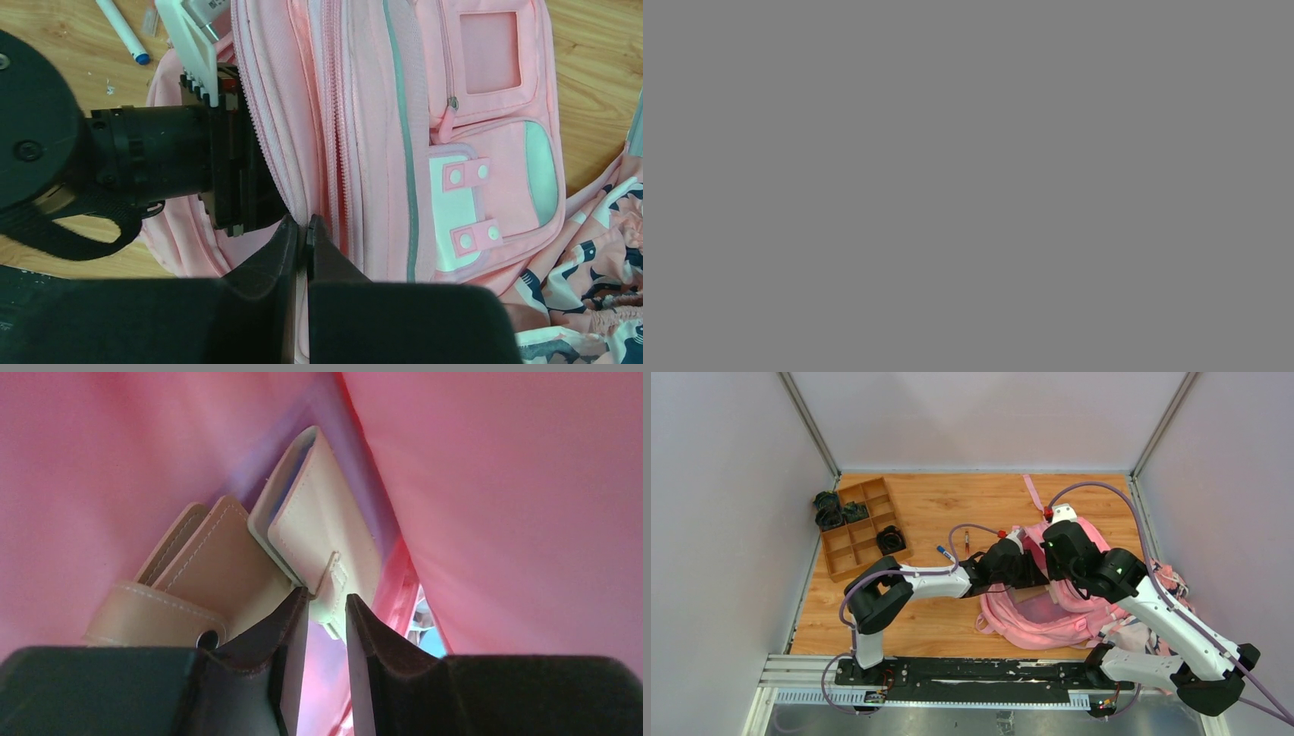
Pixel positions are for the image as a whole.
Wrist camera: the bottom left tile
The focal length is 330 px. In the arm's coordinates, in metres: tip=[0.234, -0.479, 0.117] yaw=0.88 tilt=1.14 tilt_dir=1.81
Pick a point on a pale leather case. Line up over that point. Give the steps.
Pale leather case: at (319, 531)
Where the gripper would land: (317, 596)
Error right in the image ≈ -0.001 m
Error up in the image ≈ 0.030 m
Image right, in the arm's axes = (cos(yaw), sin(yaw)) = (cos(0.88), sin(0.88)) = (0.637, 0.771)
Image up, in the arm's axes = (-sin(yaw), cos(yaw)) = (-0.771, 0.637)
Move = error right × image right + error up × image up = -0.001 × (0.637, 0.771) + 0.030 × (-0.771, 0.637) = (-0.024, 0.018) m
Target = tip + move = (0.234, -0.479) + (-0.024, 0.018) = (0.210, -0.461) m
Distance to move = √((-0.024)² + 0.018²) = 0.030 m
Lined up before the move (within 0.02 m)? 0.030 ≥ 0.02, so no
